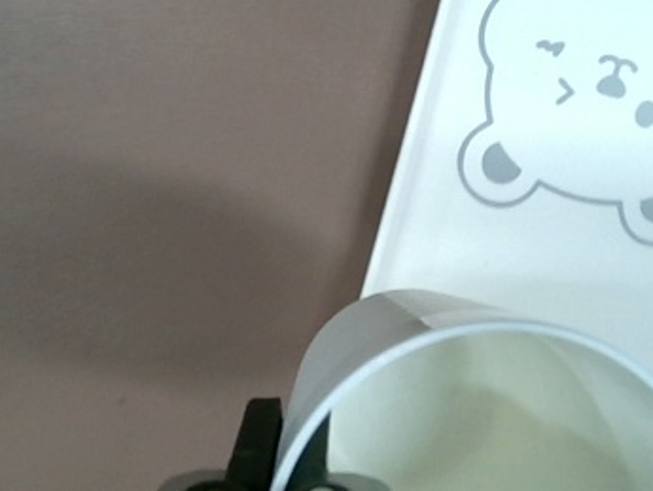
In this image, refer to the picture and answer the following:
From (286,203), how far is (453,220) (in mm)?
61

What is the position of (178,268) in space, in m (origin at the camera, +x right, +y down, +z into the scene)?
(-0.054, 0.008, 0.269)

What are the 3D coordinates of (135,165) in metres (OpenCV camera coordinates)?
(-0.068, -0.029, 0.260)

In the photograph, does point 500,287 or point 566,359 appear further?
point 500,287

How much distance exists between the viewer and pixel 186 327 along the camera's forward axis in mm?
274

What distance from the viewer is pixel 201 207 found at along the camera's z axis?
0.867 feet

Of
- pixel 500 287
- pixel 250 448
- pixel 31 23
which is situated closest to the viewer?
pixel 250 448

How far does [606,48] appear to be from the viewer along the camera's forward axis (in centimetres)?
25.5

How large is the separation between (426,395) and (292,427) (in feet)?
0.24

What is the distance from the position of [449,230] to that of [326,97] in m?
0.07

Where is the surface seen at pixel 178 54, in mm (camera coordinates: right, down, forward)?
(-52, -67, 252)

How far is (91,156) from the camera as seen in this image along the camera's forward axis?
10.18 inches

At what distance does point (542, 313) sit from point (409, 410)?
93 millimetres

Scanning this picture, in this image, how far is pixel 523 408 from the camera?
19.8 cm

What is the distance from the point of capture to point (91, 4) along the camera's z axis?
9.73 inches

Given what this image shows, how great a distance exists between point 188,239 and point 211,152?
3.3 cm

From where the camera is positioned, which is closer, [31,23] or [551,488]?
[551,488]

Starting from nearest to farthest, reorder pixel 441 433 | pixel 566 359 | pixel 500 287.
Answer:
pixel 566 359
pixel 441 433
pixel 500 287

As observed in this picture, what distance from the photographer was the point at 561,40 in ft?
0.83

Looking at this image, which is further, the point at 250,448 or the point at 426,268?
the point at 426,268

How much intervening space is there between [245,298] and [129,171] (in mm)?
62

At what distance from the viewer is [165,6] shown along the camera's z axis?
24.9cm

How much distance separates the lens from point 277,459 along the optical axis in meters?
0.13
